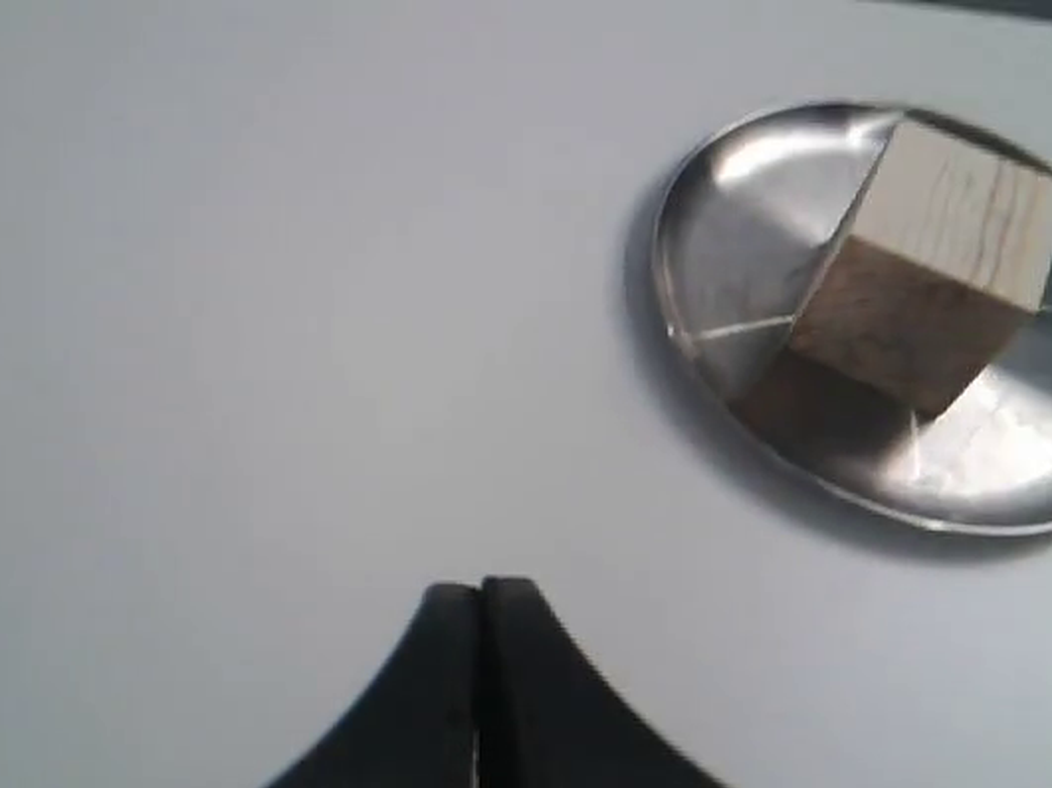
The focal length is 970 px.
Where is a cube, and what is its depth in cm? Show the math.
Position in the image: (928, 266)
Opposite edges: (844, 224), (1028, 316)
Apparent size = sqrt((1028 - 844)^2 + (316 - 224)^2) = 206 px
Real size ≈ 8.0 cm
Distance from the camera = focal length * real size / apparent size = 970 * 8.0 / 206 = 37.7 cm
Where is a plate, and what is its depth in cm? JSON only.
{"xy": [736, 216], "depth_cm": 50.6}
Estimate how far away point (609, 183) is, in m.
0.508
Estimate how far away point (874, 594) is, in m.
0.407
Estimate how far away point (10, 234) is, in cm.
45.7
